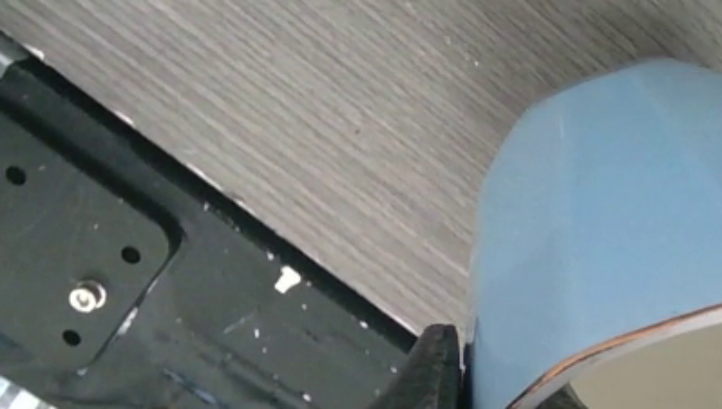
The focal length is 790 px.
lens-to-surface at (129, 254) distance (inches) = 10.5
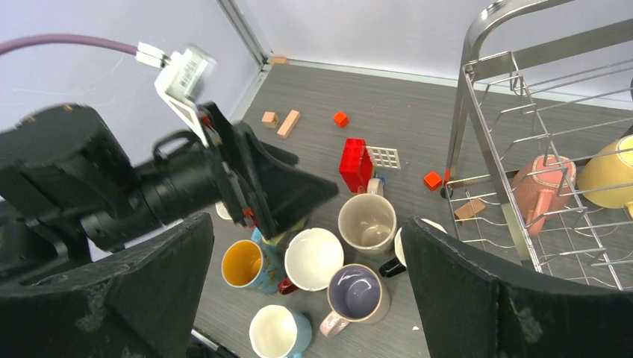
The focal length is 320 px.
lens-to-surface at (525, 133) distance (inches) = 24.8
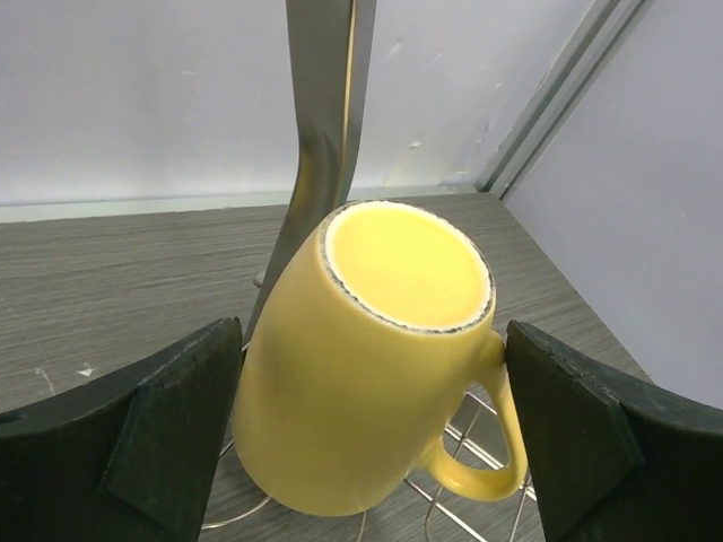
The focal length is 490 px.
lens-to-surface at (14, 425) distance (inches) = 2.8
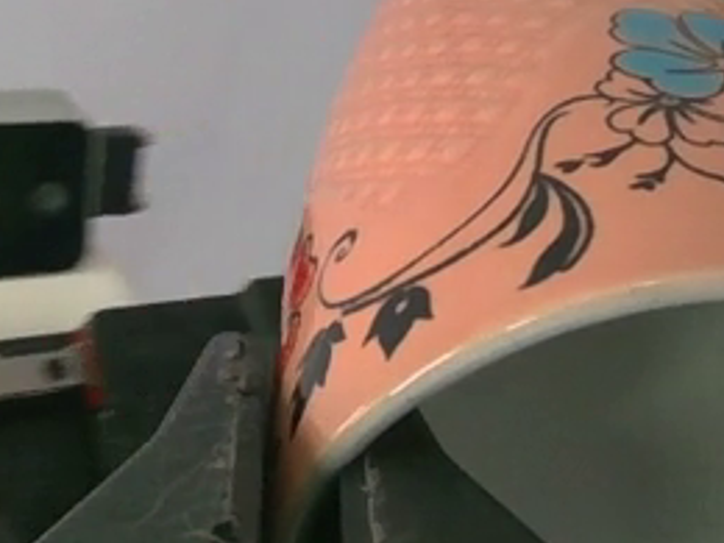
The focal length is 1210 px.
lens-to-surface at (591, 76) distance (inches) = 4.9
